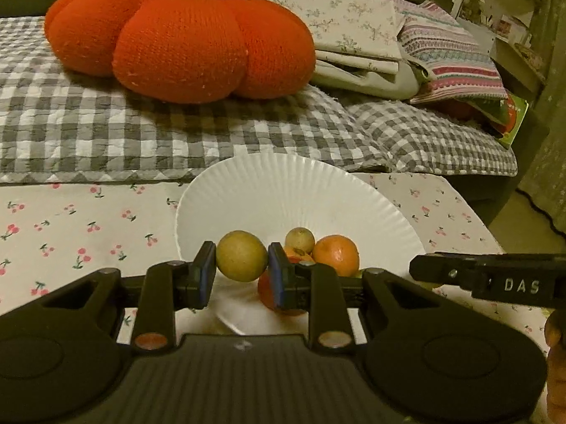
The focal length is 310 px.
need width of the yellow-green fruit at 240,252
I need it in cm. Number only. 2.5
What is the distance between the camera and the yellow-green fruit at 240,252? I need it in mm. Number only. 140
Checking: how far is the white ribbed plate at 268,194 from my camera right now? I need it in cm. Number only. 28.9
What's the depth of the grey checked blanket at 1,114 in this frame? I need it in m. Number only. 0.234
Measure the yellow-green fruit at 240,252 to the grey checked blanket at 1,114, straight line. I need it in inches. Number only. 10.7
